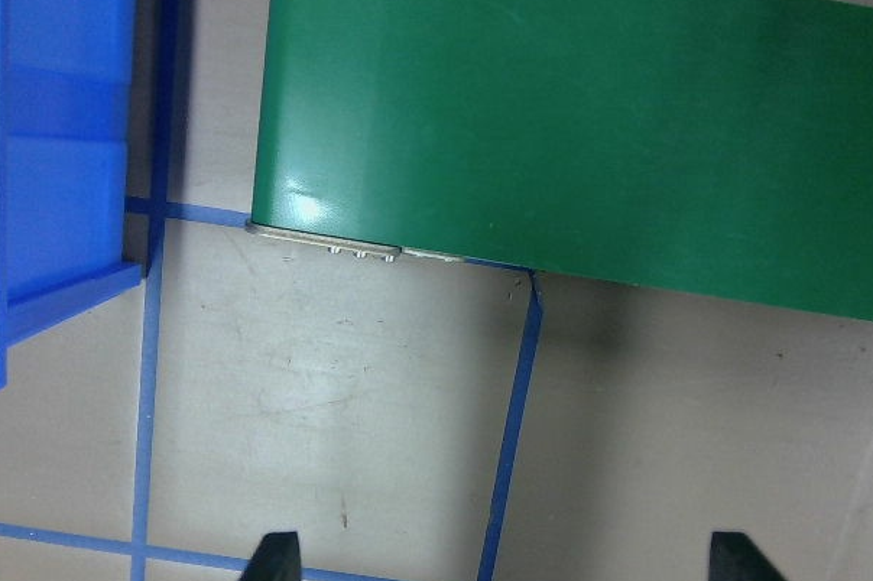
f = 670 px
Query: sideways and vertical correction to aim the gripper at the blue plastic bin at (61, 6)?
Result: left: 198 mm / up: 180 mm
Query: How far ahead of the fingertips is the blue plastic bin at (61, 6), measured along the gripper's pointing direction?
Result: 169 mm
